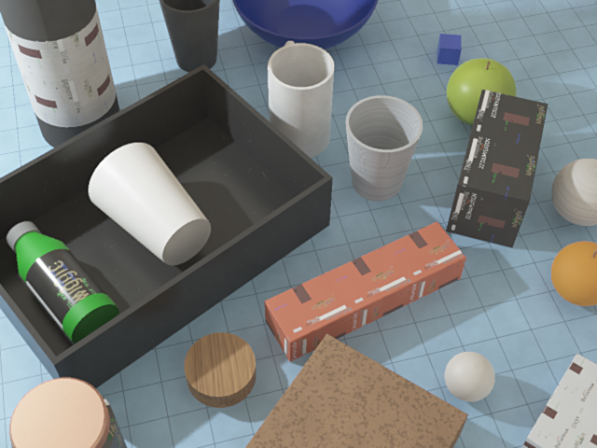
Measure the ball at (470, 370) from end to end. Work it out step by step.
Real span ≈ 4.2 cm
Edges: (470, 352), (470, 401)
Apparent span = 401 − 352 = 49 px
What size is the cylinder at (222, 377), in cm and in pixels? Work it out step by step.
Real span ≈ 6.6 cm
Edges: (213, 333), (228, 406)
Apparent span = √((228 − 213)² + (406 − 333)²) = 75 px
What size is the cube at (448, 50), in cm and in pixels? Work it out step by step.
Real span ≈ 3.3 cm
Edges: (448, 63), (450, 34)
Apparent span = √((450 − 448)² + (63 − 34)²) = 29 px
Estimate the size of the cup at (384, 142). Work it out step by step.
Real span ≈ 10.5 cm
Edges: (384, 96), (384, 200)
Apparent span = 200 − 96 = 104 px
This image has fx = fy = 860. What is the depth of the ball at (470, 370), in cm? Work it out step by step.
Distance from the camera = focal length × real span / apparent span = 860 × 4.2 / 49 = 73.7 cm
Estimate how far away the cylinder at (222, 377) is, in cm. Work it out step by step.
Distance from the camera = focal length × real span / apparent span = 860 × 6.6 / 75 = 75.7 cm
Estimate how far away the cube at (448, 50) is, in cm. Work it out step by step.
Distance from the camera = focal length × real span / apparent span = 860 × 3.3 / 29 = 97.9 cm
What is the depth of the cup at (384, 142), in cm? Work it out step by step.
Distance from the camera = focal length × real span / apparent span = 860 × 10.5 / 104 = 86.8 cm
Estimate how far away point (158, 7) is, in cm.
105.8
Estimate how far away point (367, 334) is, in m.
0.790
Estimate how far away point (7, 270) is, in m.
0.824
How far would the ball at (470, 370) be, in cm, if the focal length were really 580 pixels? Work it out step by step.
Distance from the camera = focal length × real span / apparent span = 580 × 4.2 / 49 = 49.7 cm
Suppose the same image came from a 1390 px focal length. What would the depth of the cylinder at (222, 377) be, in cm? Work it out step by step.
Distance from the camera = focal length × real span / apparent span = 1390 × 6.6 / 75 = 122.3 cm
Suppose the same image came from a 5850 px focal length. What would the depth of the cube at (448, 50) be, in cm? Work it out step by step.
Distance from the camera = focal length × real span / apparent span = 5850 × 3.3 / 29 = 665.7 cm
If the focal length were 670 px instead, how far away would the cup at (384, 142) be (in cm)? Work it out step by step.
Distance from the camera = focal length × real span / apparent span = 670 × 10.5 / 104 = 67.6 cm
